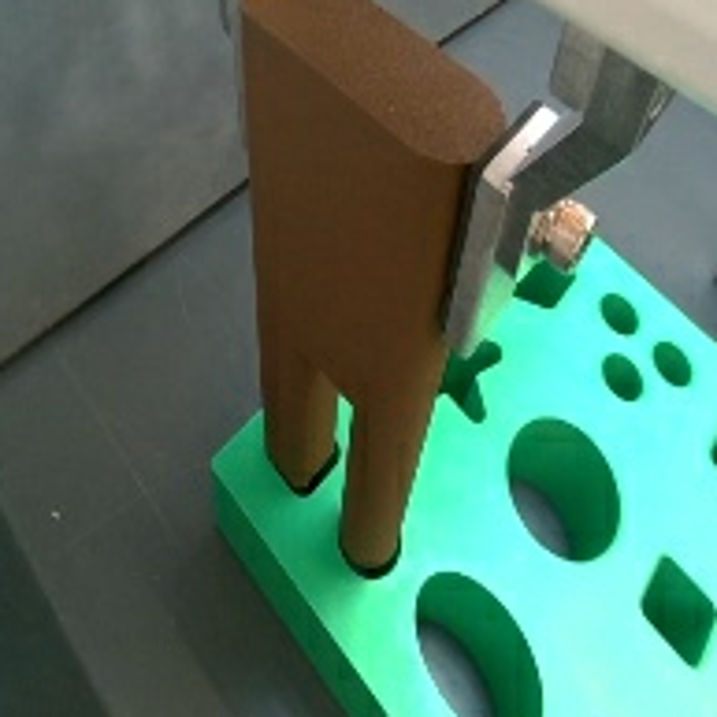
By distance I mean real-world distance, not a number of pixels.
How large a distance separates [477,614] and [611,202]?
0.285 m

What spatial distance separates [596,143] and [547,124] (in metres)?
0.017

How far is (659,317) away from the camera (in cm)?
32.3

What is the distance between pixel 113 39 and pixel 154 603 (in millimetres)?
224

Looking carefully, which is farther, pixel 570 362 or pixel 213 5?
pixel 213 5

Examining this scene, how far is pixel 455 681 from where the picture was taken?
0.273 metres

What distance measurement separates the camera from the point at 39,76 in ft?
0.933

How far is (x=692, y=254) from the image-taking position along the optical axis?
0.428 m

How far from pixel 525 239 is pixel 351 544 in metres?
0.137

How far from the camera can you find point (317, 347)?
0.567ft

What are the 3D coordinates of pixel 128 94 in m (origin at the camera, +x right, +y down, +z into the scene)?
(-0.131, -0.113, 0.319)

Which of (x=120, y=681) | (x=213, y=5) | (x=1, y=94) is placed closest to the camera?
(x=120, y=681)

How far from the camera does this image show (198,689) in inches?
10.04

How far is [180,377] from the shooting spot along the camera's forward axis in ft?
1.046

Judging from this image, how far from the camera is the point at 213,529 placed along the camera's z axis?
0.286 metres

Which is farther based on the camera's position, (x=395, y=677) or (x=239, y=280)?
(x=239, y=280)

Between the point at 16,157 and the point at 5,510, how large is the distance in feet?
0.437

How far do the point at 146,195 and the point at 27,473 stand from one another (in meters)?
0.136

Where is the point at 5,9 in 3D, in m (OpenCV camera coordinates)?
(-0.172, -0.127, 0.267)

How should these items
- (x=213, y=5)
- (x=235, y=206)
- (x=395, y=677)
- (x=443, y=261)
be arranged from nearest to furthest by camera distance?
1. (x=443, y=261)
2. (x=395, y=677)
3. (x=213, y=5)
4. (x=235, y=206)

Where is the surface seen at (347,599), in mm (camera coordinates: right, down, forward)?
(-5, 71, 232)

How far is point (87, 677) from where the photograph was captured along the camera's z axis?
249 millimetres

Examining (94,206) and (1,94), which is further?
(94,206)
